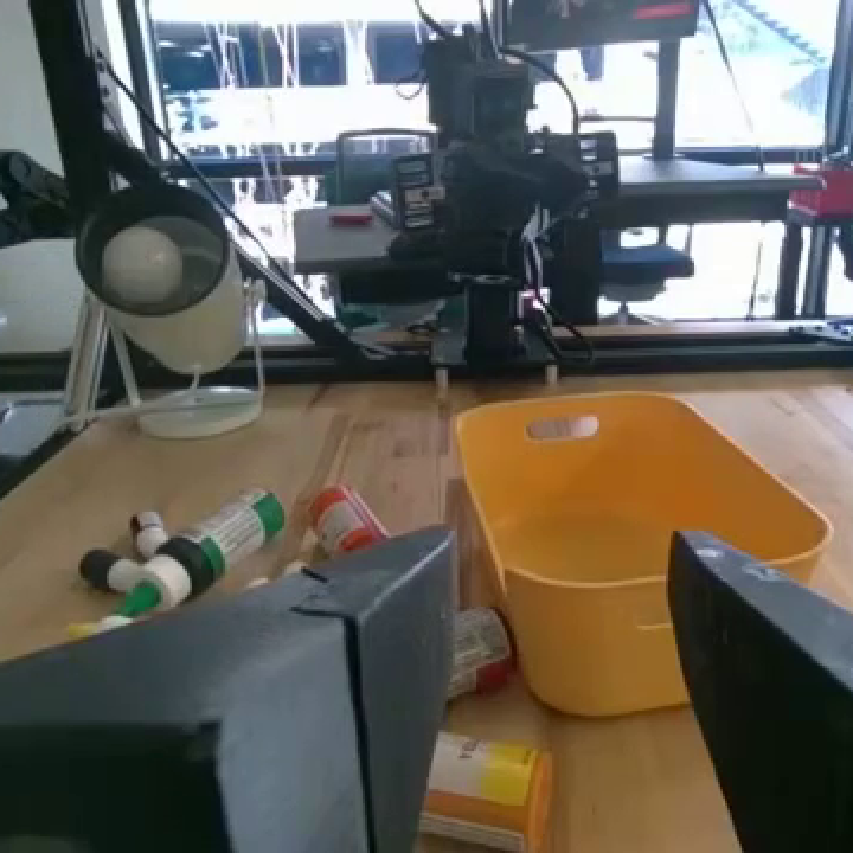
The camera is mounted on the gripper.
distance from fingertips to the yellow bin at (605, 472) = 38.8 centimeters
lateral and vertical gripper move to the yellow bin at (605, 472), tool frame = right: 5.5 centimeters, then down: 14.5 centimeters
